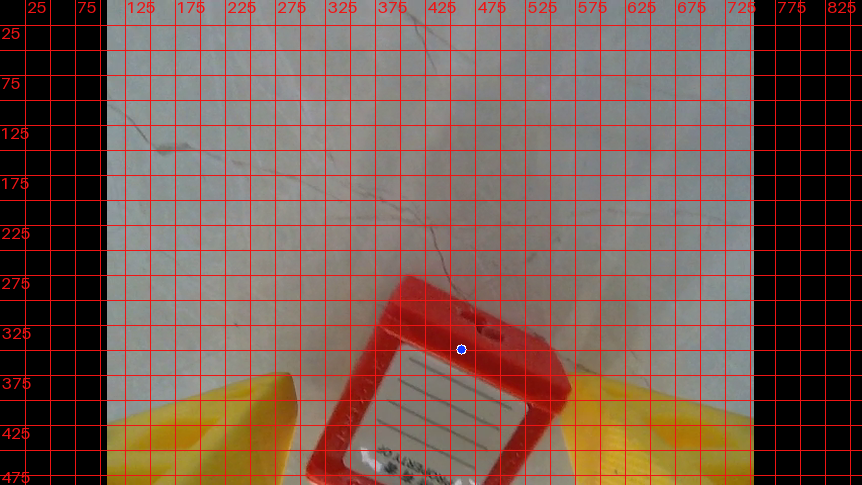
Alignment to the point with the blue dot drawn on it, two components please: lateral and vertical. 0.6 cm to the right, 2.3 cm up
